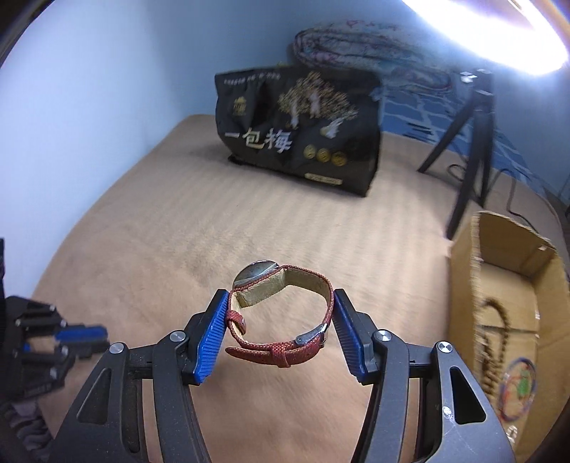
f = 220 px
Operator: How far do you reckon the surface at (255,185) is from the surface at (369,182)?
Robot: 15.0 cm
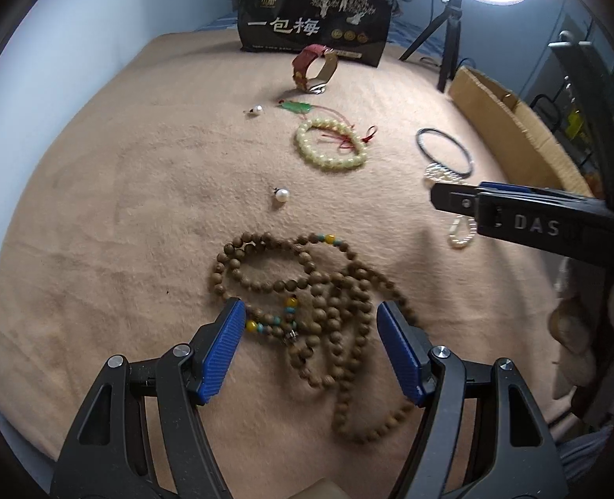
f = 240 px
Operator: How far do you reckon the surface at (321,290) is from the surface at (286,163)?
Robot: 9.8 cm
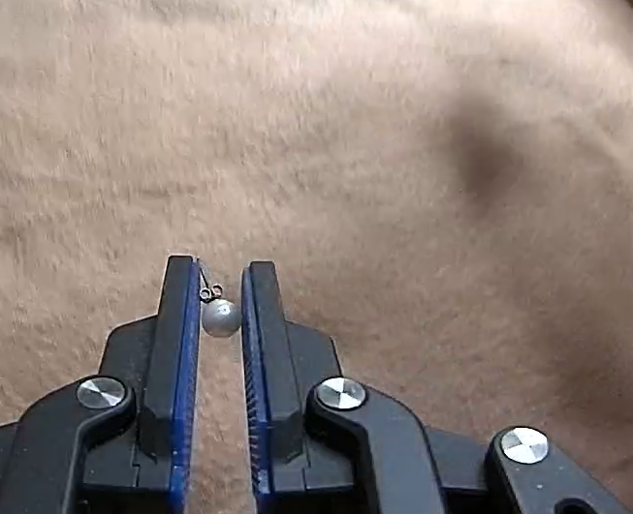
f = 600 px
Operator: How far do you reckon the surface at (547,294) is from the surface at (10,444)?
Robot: 17.0 cm
